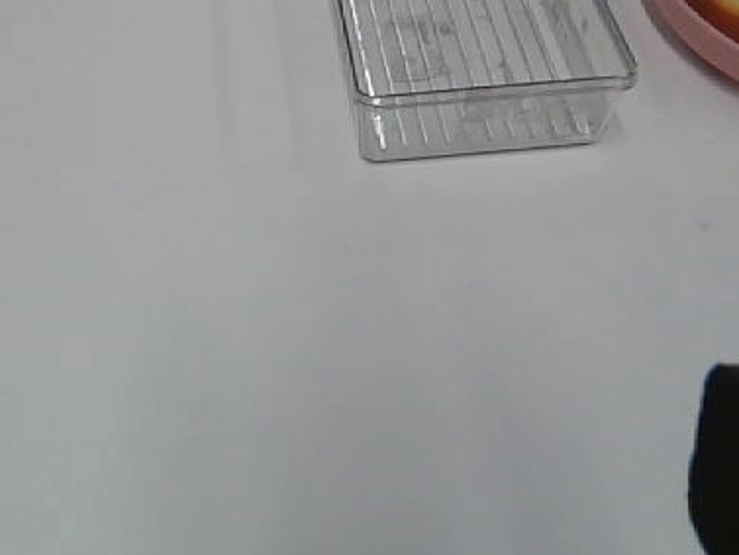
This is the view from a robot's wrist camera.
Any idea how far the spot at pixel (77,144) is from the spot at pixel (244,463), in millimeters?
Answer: The distance from the spot at pixel (77,144) to the spot at pixel (244,463) is 192 mm.
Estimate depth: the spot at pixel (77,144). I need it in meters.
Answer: From the viewpoint of this photo, the spot at pixel (77,144) is 0.473 m away.
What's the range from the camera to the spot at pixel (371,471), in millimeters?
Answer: The distance from the camera to the spot at pixel (371,471) is 384 mm.
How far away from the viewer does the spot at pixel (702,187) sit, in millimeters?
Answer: The spot at pixel (702,187) has a depth from the camera of 478 mm.
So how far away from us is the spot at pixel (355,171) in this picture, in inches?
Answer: Along the camera's viewing axis, the spot at pixel (355,171) is 18.6 in out.
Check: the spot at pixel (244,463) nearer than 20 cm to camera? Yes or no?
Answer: No
